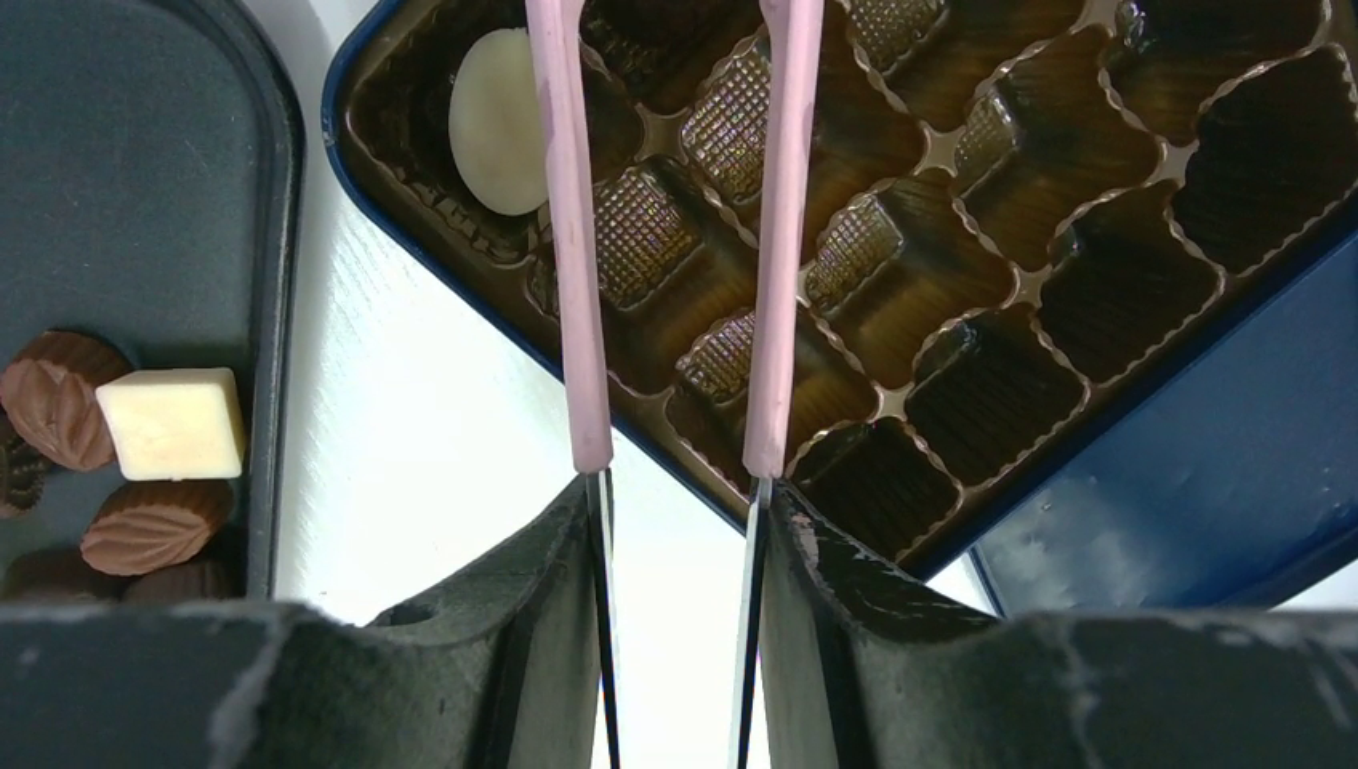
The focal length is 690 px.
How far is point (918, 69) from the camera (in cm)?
15.5
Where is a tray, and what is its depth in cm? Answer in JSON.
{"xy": [148, 103], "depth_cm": 15.7}
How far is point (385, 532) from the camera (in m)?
0.22
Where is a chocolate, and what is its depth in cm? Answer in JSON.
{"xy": [53, 375], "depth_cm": 16.4}
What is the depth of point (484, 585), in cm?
8.2
